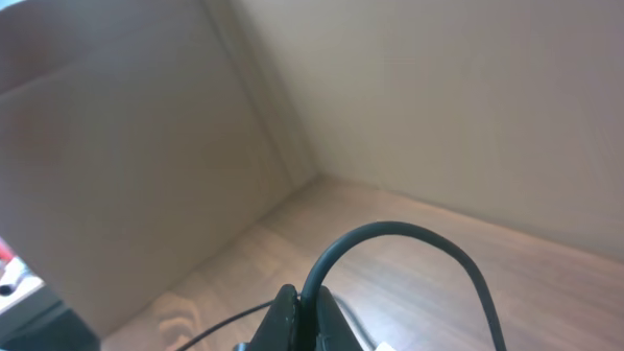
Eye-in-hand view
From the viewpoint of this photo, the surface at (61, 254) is 0.79 m away.
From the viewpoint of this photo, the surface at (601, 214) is 0.51 m away.
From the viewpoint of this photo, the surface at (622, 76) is 0.40 m away.
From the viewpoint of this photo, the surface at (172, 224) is 0.92 m away.
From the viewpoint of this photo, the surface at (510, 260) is 0.59 m away.
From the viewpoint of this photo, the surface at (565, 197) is 0.54 m away.
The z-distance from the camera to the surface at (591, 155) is 0.47 m.
